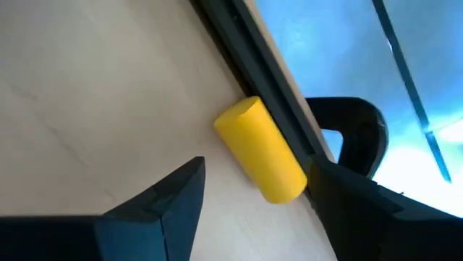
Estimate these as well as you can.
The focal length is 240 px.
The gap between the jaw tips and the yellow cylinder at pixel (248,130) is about 1.2 in.
